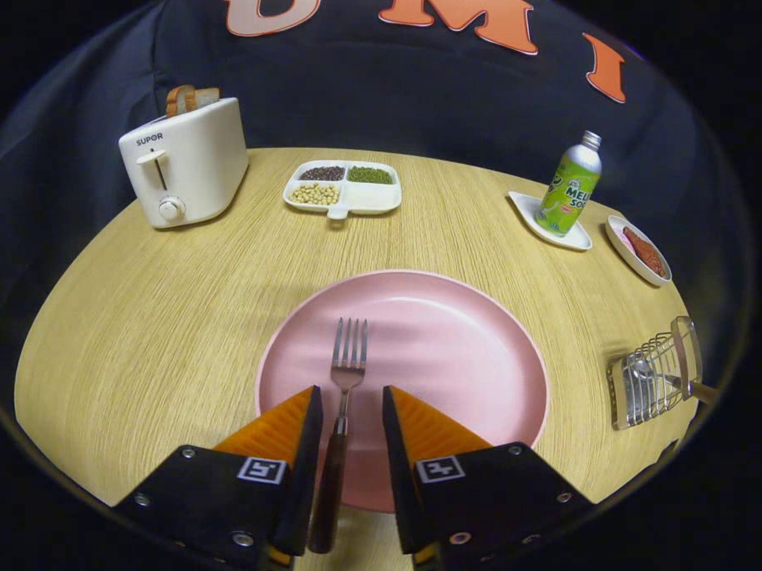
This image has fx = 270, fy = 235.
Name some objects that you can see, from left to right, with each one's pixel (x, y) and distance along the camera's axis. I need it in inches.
1. white toaster: [186, 168], 9.5 in
2. white divided tray: [355, 198], 13.3 in
3. pink plate: [442, 341], 8.1 in
4. white dish: [576, 239], 12.8 in

